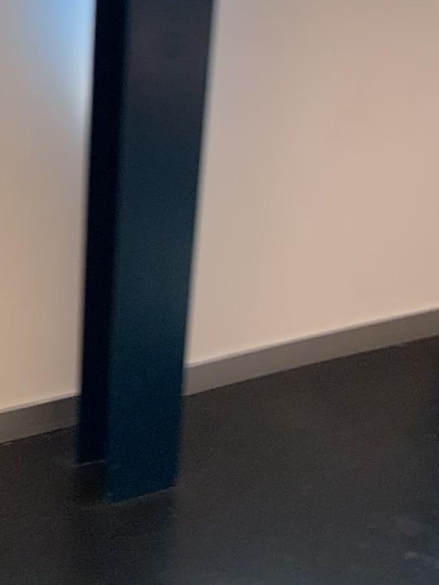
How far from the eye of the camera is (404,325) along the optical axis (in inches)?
123

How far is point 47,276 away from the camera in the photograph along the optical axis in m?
2.31

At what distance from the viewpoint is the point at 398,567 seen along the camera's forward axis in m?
2.28

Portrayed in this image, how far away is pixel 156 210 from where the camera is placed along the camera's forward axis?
2.12m

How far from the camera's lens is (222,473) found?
248cm

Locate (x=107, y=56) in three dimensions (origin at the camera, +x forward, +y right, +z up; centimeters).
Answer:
(195, -19, 40)

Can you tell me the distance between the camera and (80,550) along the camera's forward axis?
87.9 inches

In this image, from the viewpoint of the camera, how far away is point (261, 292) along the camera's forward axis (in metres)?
2.79

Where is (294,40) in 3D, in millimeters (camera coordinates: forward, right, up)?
(2510, 162, 544)

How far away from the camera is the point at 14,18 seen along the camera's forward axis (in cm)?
209

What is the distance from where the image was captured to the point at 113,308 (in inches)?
85.6
